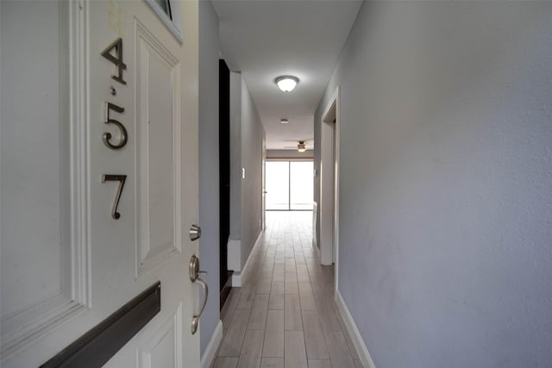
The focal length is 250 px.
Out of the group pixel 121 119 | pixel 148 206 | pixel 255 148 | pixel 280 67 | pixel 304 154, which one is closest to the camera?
pixel 121 119

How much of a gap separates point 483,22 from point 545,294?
27.4 inches

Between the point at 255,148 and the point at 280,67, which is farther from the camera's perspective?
the point at 255,148

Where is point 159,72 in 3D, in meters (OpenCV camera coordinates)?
(-0.30, -0.29, 0.64)

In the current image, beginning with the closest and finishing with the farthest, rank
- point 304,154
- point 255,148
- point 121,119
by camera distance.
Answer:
point 121,119 → point 255,148 → point 304,154

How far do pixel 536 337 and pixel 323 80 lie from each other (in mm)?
3065

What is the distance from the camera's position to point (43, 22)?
354 millimetres

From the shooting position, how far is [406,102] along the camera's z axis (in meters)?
1.11

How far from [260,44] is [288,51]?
0.29 m

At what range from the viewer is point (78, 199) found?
1.32 feet

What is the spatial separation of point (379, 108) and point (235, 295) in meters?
2.26

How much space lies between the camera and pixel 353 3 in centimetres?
172

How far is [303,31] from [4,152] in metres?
2.22

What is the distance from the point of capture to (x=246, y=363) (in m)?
1.65

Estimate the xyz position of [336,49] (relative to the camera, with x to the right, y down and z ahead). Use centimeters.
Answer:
(58, -128, 235)

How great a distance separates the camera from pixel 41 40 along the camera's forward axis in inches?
13.8

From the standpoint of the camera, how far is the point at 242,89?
3037 millimetres

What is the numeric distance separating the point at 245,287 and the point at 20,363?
2696mm

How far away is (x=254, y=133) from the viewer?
4.16 m

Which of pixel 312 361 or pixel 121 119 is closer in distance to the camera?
pixel 121 119

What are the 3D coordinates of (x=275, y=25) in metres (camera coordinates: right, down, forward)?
(0.00, -1.27, 1.99)

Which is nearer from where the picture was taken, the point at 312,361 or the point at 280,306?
the point at 312,361

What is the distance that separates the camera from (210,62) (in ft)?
5.66
